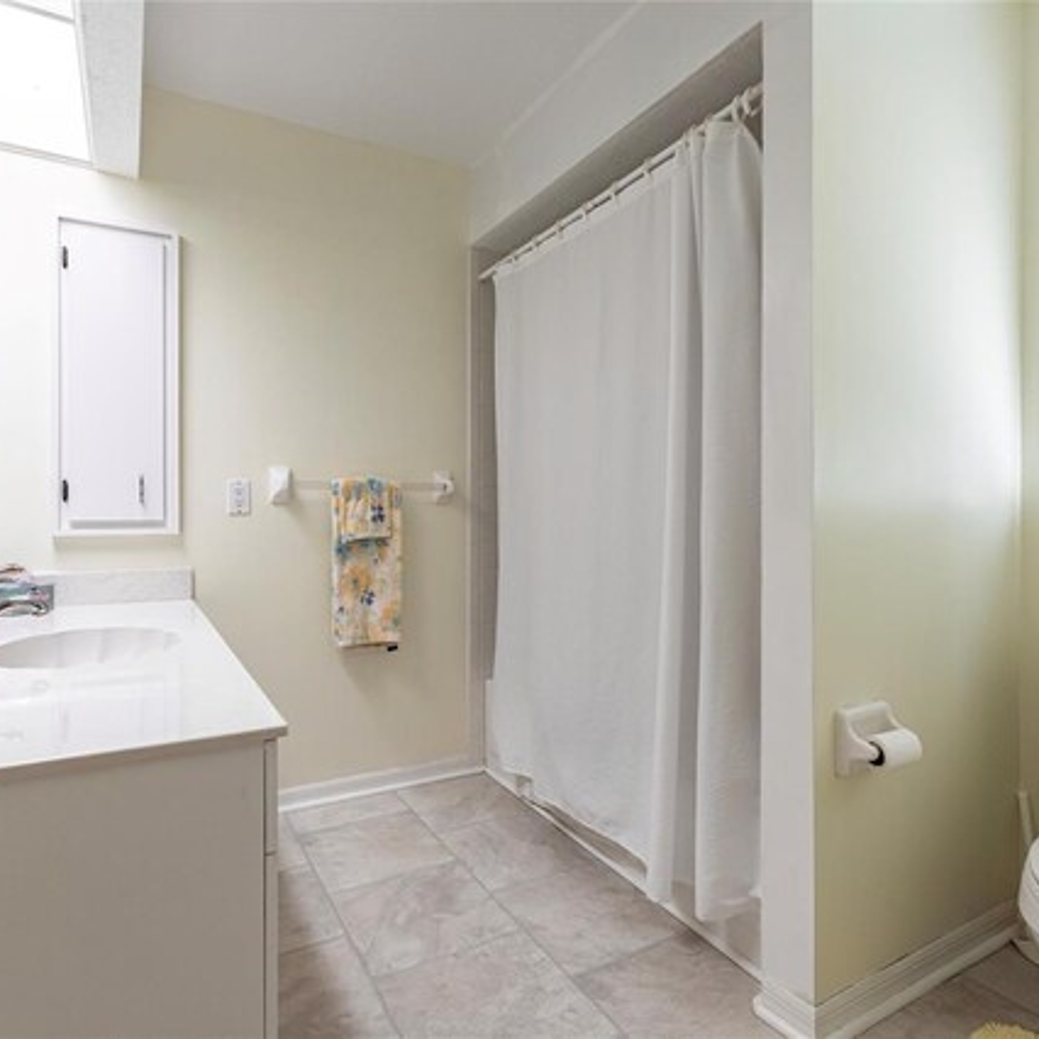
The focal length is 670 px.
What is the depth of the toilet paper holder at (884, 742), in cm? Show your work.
Edges: (835, 744), (922, 744)
Real span ≈ 17.8 cm
Span in the image = 922 - 835 = 87 px
Distance from the camera = focal length × real span / span in the image = 670 × 17.8 / 87 = 137.1 cm
